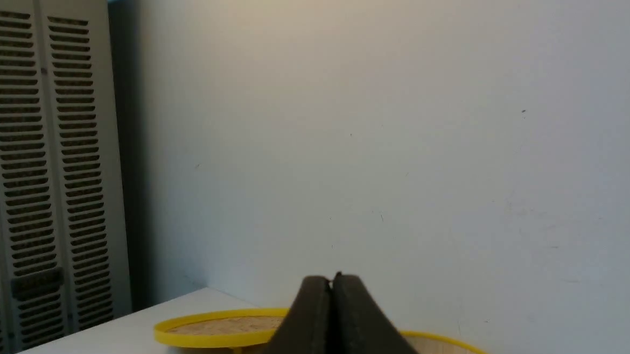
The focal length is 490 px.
Calculate the distance from the pale wall at pixel (391, 117) to the spot at (336, 189). Use m. Number only.
Answer: 0.159
Estimate depth: the pale wall at pixel (391, 117). Use m. Number only.
Answer: 0.666
what's the real distance the spot at (161, 247) to the spot at (524, 4)
Use m. Number only.
Answer: 0.935
Quick one: depth of the spot at (436, 59)? Use m. Number only.
Answer: 0.603
Answer this for the image: the spot at (27, 352) closer to the camera than the spot at (161, 247)?
Answer: Yes
